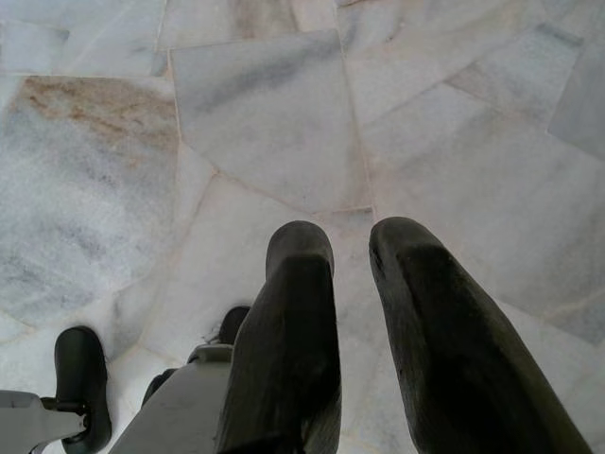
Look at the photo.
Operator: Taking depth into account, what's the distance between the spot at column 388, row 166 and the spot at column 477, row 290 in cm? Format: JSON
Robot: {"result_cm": 62.6}
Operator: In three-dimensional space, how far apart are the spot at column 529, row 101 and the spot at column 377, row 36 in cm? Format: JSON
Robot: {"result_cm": 31.3}
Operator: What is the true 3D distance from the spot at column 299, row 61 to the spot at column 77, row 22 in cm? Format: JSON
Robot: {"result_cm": 39.6}
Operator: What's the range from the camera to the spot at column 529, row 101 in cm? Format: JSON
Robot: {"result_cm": 71.0}
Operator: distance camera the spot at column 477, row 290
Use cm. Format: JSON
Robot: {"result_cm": 6.7}
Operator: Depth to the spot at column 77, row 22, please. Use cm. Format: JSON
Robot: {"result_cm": 66.5}
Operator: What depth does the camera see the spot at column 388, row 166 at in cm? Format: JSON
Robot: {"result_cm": 67.1}
